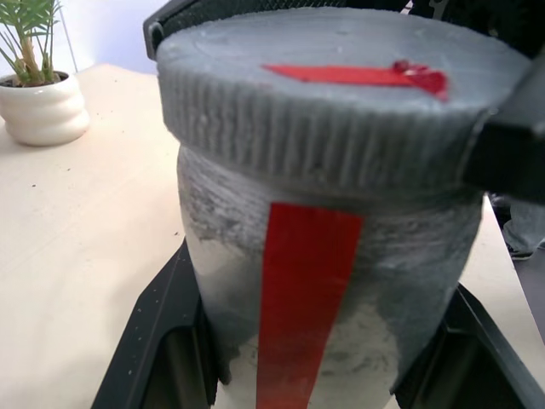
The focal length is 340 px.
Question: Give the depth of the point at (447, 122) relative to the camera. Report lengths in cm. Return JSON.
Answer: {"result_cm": 4.4}

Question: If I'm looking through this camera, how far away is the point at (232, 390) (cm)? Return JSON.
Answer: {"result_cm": 6.8}

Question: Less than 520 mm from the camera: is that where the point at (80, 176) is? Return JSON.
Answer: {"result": true}

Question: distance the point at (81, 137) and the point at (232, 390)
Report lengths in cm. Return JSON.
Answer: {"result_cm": 49.3}

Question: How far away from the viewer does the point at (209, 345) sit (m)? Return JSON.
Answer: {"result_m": 0.064}

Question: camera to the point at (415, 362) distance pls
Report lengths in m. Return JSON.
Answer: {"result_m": 0.062}

